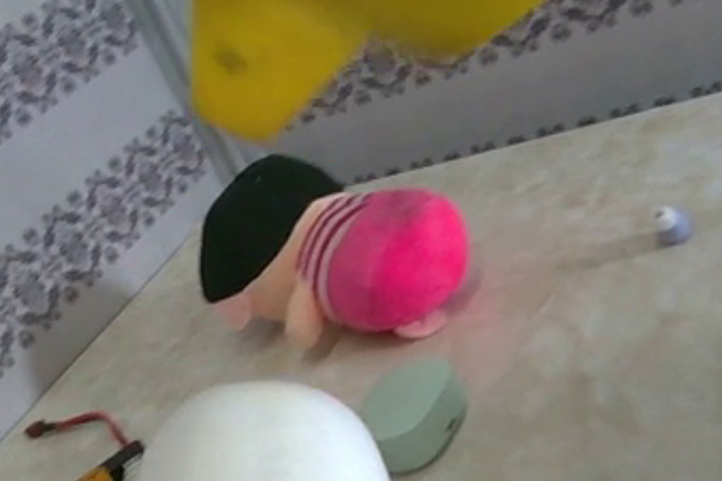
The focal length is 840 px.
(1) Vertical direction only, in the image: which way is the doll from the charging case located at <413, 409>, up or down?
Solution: Up.
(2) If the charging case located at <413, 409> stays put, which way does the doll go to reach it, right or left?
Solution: Right.
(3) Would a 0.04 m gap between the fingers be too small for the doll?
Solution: Yes.
